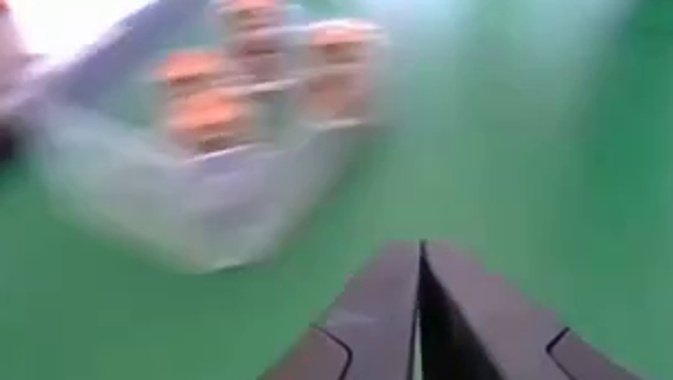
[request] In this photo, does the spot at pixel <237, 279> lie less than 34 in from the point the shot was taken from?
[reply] Yes.
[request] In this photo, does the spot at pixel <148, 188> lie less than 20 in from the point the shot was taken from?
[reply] Yes.
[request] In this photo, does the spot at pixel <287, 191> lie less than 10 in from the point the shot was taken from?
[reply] No.
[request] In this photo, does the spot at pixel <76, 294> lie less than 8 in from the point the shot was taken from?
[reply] No.
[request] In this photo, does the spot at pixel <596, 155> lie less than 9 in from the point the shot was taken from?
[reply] No.
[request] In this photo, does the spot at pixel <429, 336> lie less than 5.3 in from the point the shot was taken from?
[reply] Yes.
